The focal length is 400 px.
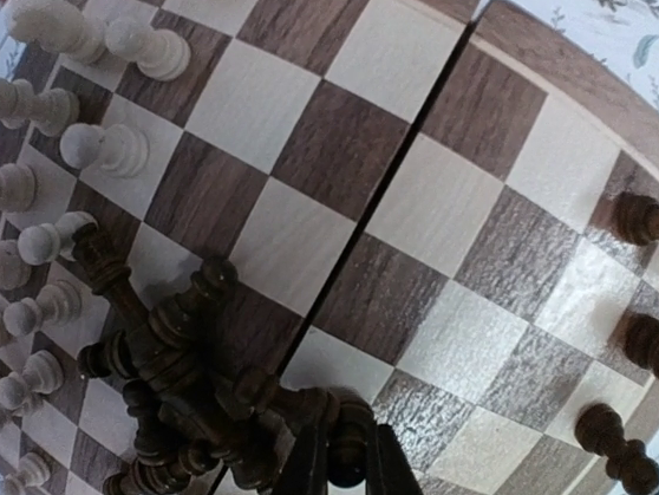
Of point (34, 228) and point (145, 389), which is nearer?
point (34, 228)

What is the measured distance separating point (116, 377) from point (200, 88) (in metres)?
0.100

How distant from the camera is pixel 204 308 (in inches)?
4.19

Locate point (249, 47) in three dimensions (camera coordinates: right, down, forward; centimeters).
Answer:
(-2.3, -5.7, 10.4)

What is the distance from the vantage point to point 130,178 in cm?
11.2

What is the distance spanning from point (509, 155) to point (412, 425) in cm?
8.6

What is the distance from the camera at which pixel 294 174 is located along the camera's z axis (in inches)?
4.23

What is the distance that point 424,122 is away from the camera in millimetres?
103

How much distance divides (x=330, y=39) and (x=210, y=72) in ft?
0.116

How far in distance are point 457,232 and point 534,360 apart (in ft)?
0.159

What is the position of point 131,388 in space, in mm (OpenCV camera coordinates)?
(-62, 44, 111)

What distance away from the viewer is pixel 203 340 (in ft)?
0.377

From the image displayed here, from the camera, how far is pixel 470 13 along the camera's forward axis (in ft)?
0.316

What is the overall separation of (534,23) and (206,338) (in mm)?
136

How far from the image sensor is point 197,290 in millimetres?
103

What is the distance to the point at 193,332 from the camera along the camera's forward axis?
0.346ft

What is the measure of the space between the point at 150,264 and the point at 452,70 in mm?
105

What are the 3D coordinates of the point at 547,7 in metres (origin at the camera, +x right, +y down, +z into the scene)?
(0.081, -0.089, 0.116)

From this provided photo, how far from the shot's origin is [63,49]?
93mm

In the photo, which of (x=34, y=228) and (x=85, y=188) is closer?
(x=34, y=228)

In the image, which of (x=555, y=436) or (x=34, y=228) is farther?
(x=555, y=436)
